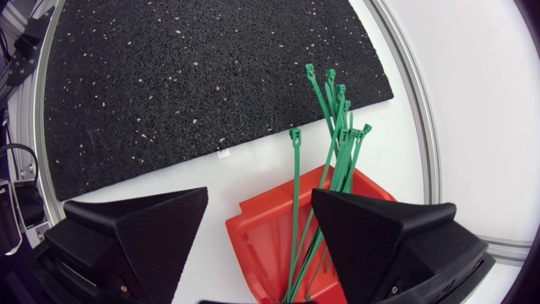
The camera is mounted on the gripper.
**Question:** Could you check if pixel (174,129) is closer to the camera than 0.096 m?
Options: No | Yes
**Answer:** No

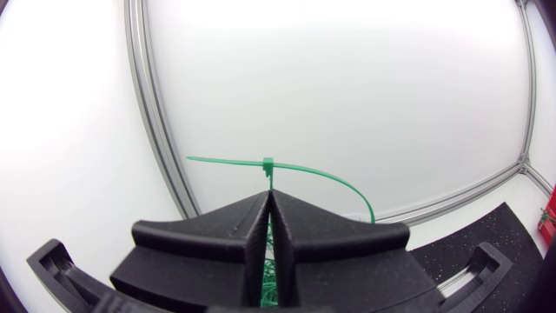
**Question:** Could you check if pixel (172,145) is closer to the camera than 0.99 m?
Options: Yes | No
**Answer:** Yes

